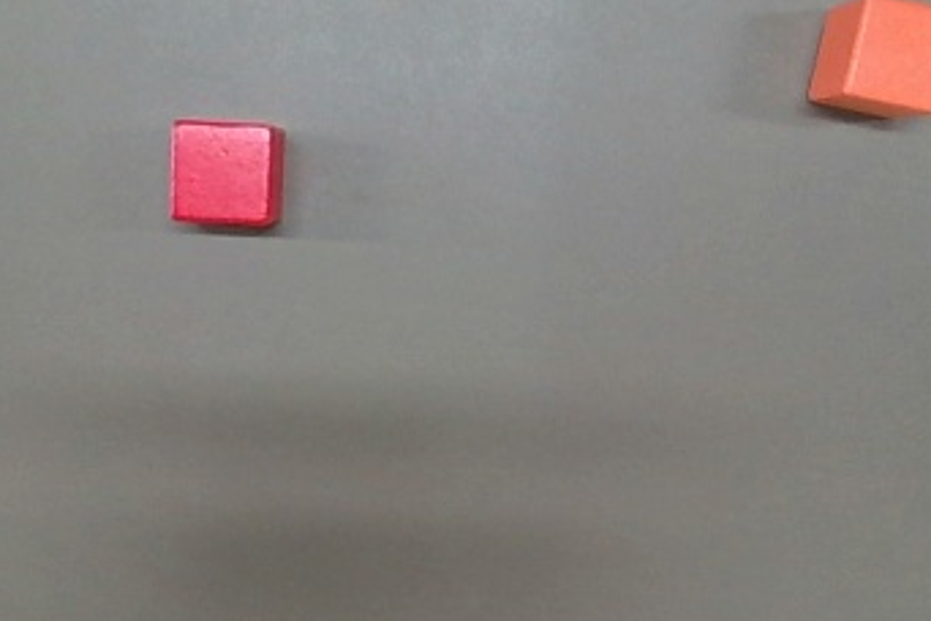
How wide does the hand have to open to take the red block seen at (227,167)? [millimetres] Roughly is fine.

53 millimetres.

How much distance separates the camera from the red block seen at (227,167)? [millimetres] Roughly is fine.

511 millimetres.

